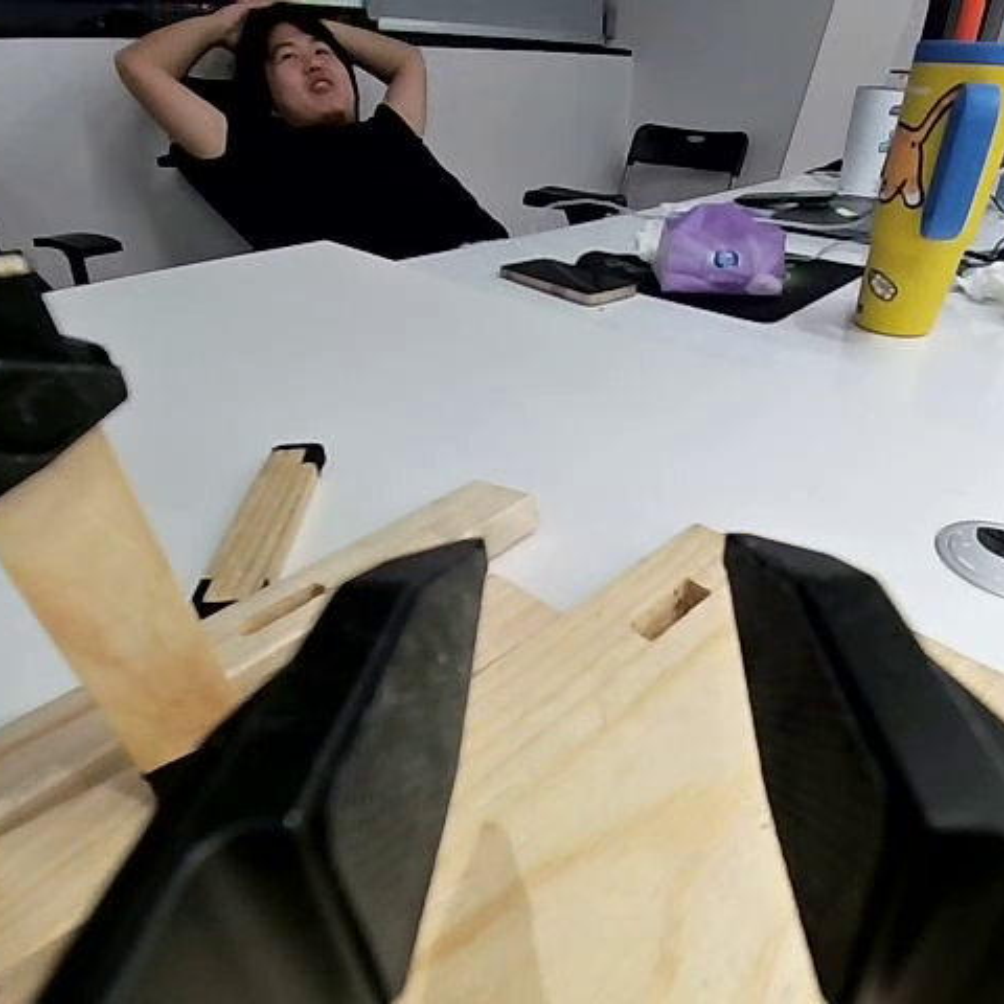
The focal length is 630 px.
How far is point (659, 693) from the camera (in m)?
0.190
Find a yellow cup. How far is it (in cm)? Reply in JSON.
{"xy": [965, 84], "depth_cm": 42.5}
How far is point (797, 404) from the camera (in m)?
0.424
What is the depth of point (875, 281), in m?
0.539
